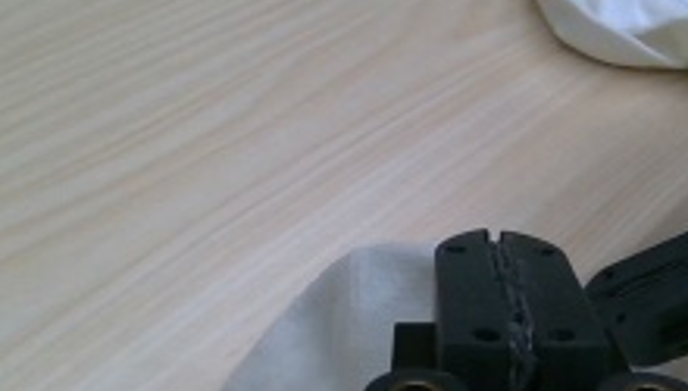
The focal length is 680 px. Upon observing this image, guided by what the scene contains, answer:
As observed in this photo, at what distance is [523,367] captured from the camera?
0.072 m

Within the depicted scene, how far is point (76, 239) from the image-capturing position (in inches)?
8.07

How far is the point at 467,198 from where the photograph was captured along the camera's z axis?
0.220m

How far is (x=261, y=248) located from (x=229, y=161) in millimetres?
37

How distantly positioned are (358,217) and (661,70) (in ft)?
0.497

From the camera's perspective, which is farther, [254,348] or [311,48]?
[311,48]

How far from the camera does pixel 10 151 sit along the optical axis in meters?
0.227

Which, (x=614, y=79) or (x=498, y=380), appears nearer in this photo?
(x=498, y=380)

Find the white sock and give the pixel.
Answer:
(314, 358)

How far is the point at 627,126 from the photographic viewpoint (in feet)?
0.810

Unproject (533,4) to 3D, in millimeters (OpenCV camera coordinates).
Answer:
(84, -84, 298)

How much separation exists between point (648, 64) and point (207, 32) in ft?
0.564

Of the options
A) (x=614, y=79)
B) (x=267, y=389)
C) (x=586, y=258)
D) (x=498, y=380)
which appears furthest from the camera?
(x=614, y=79)

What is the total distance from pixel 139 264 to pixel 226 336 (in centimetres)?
3.5

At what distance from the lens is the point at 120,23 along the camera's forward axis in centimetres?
27.3

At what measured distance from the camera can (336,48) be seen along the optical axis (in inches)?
10.60

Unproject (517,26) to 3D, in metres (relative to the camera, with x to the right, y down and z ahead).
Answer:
(0.074, -0.071, 0.286)

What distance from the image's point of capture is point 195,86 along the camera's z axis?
25.1cm
